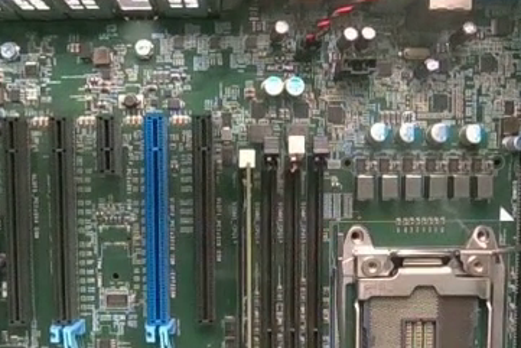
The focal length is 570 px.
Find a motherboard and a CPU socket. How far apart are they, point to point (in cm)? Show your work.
Motherboard: pixel (240, 204), depth ≈ 25.0 cm
CPU socket: pixel (419, 312), depth ≈ 25.1 cm
Gap across the image ≈ 9.3 cm
Depth gap = 25.1 - 25.0 = 0.1 cm
Distance = √(gap across the image² + depth gap²) = √(9.3² + 0.1²) = 9.3 cm
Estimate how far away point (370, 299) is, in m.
0.25
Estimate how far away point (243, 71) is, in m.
0.25
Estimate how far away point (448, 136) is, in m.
0.24
